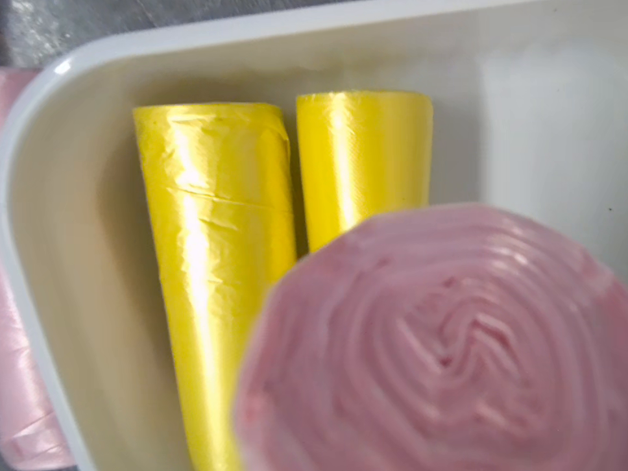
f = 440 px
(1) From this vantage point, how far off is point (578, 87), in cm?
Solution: 16.4
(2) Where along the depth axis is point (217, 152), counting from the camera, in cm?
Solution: 15.1
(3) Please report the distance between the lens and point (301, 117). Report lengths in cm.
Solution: 15.4
